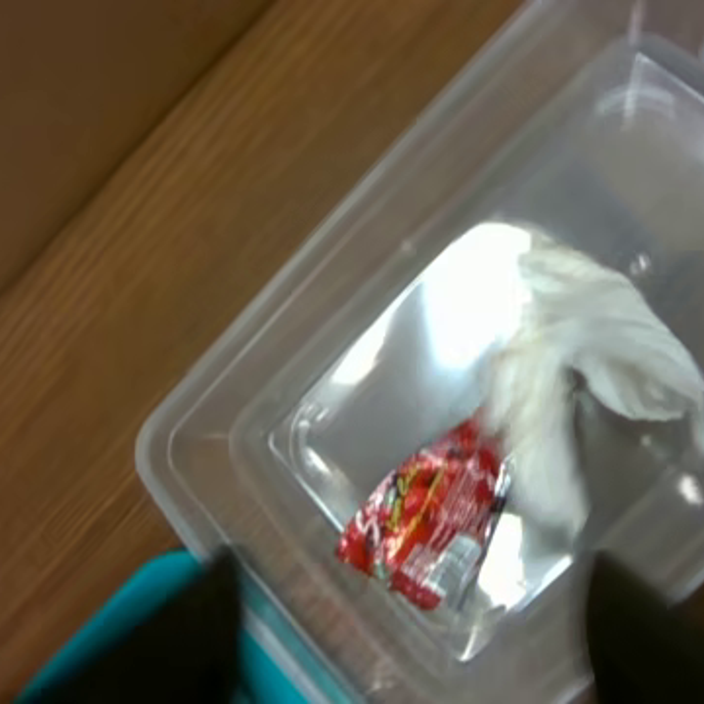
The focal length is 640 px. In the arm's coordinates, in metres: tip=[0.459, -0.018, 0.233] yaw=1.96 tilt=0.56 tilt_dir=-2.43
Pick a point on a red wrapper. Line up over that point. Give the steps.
Red wrapper: pixel (419, 528)
Spot straight below the gripper: (502, 462)
Error right in the image ~ -0.033 m
Error up in the image ~ -0.026 m
Image right, in the arm's axes = (cos(yaw), sin(yaw)) = (cos(1.96), sin(1.96)) = (-0.379, 0.925)
Image up, in the arm's axes = (-sin(yaw), cos(yaw)) = (-0.925, -0.379)
Move = error right * image right + error up * image up = -0.033 * (-0.379, 0.925) + (-0.026) * (-0.925, -0.379) = (0.037, -0.021) m
New position = tip + move = (0.459, -0.018) + (0.037, -0.021) = (0.496, -0.039) m
Length of the move = sqrt(0.037**2 + (-0.021)**2) = 0.043 m
Lined up already (within 0.02 m)? 0.043 >= 0.02, so no
